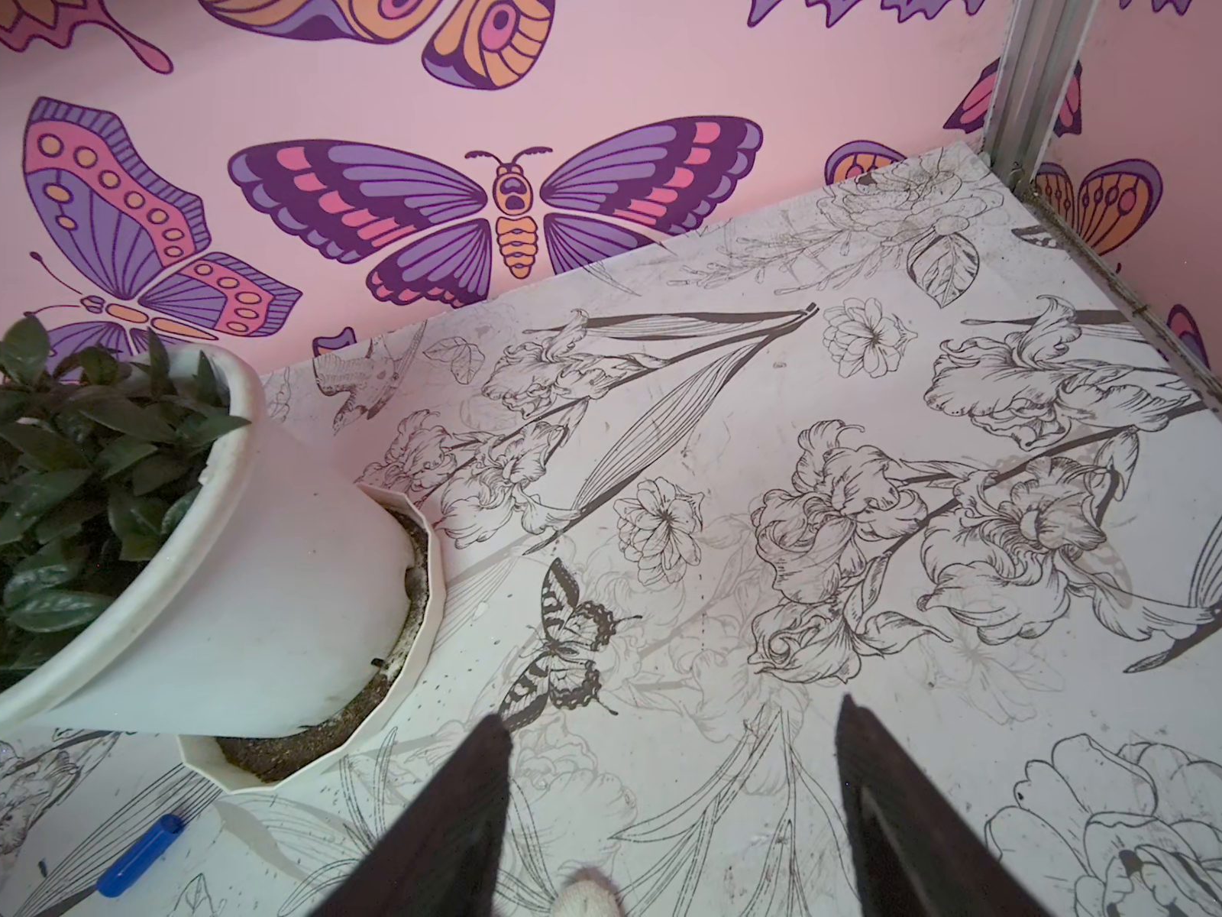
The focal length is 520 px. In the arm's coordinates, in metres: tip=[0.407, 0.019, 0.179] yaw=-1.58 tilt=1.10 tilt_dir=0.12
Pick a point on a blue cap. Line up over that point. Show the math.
Blue cap: pixel (142, 853)
Where the gripper would land: (760, 795)
Gap right in the image ≈ -0.318 m
Gap up in the image ≈ -0.020 m
Image right, in the arm's axes = (cos(yaw), sin(yaw)) = (cos(-1.58), sin(-1.58)) = (-0.009, -1.000)
Image up, in the arm's axes = (-sin(yaw), cos(yaw)) = (1.000, -0.009)
Move = gap right · image right + gap up · image up = -0.318 · (-0.009, -1.000) + (-0.020) · (1.000, -0.009) = (-0.017, 0.318) m
Target = tip + move = (0.407, 0.019) + (-0.017, 0.318) = (0.390, 0.337) m
Length of the move = √((-0.017)² + 0.318²) = 0.318 m
Lined up before moving (within 0.02 m)? 0.318 ≥ 0.02, so no
